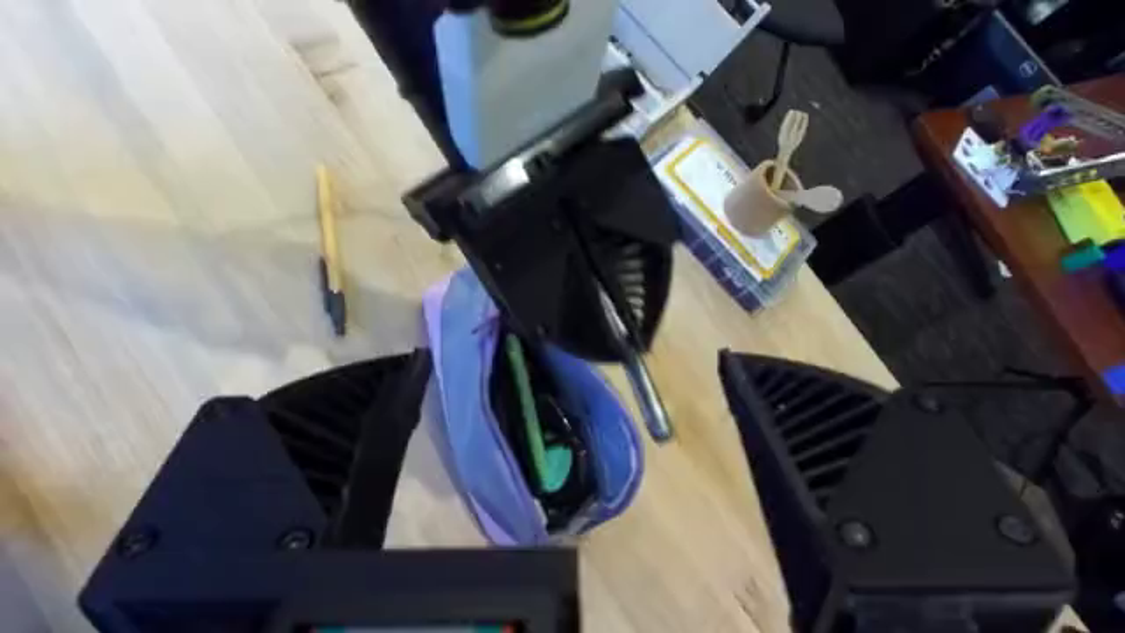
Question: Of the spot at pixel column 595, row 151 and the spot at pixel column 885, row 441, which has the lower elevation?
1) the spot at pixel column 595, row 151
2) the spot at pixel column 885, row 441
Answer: 1

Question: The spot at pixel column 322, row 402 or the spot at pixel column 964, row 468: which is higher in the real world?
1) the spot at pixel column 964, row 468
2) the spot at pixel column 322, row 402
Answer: 1

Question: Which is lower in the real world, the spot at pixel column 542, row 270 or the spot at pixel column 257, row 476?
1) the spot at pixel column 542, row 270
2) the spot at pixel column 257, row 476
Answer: 1

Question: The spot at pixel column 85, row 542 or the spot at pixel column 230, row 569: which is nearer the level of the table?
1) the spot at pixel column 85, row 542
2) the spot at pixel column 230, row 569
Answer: 1

